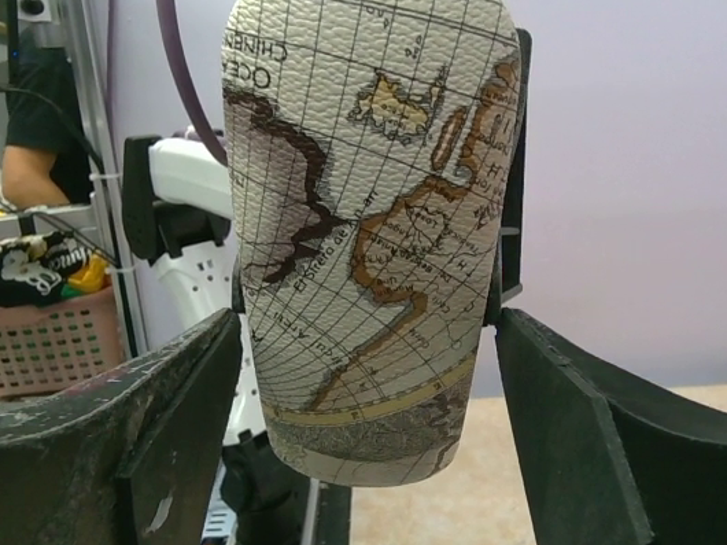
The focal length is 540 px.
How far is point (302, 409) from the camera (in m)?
0.15
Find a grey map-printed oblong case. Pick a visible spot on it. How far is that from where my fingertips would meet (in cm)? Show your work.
Where the fingertips would meet: pixel (373, 319), depth ≈ 14.9 cm
Grey map-printed oblong case: pixel (373, 59), depth ≈ 9.9 cm
Ahead = object depth - fingertip depth = 9.9 - 14.9 = -5.0 cm
Right of the fingertips ≈ 0.1 cm
Down from the fingertips ≈ -5.5 cm
Straight-line distance = √(ahead² + right² + down²) = √((-5.0)² + 0.1² + (-5.5)²) = 7.4 cm
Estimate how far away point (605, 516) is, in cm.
7.7
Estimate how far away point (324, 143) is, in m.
0.11
